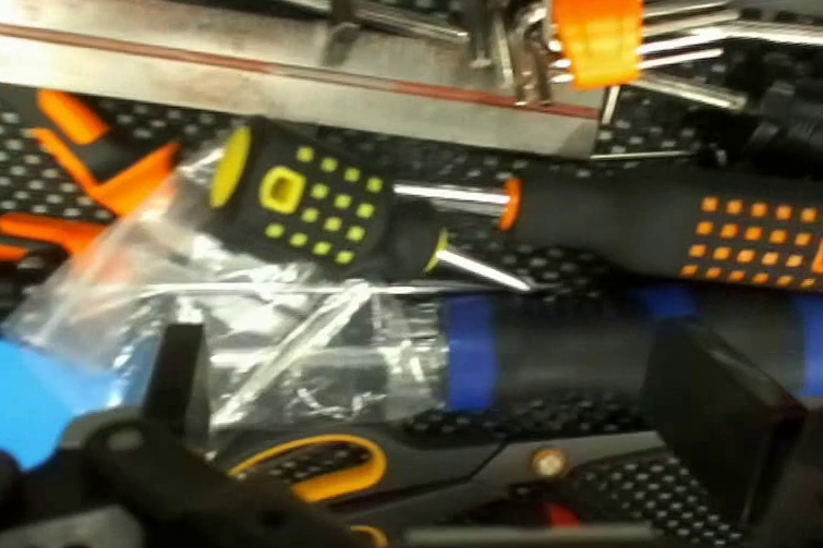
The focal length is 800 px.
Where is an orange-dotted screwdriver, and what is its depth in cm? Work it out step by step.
Location: (634, 222)
Edge pixels: (645, 274), (655, 169)
Size in pixels = √((655 - 645)² + (274 - 169)²) = 105 px
Actual size ≈ 3.4 cm
Depth = focal length × actual size / size in pixels = 800 × 3.4 / 105 = 25.9 cm
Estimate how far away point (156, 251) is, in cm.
25.7
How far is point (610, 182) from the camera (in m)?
0.26
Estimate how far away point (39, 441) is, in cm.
26.7
